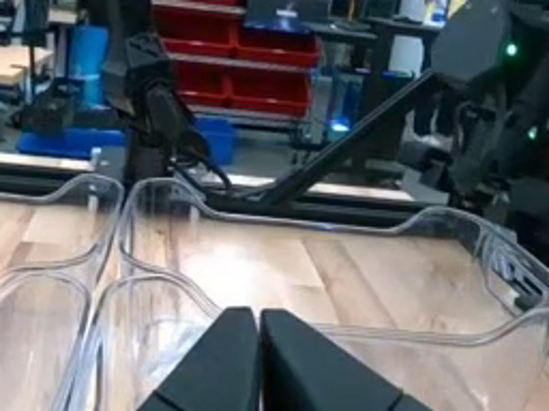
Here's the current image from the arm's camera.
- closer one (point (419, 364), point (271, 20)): Point (419, 364).
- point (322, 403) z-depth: 2.9 in.
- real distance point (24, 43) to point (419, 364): 107.1 in.
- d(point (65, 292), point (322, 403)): 11.5 in.
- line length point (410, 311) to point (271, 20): 128.7 in.
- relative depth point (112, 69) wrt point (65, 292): 13.7 in.
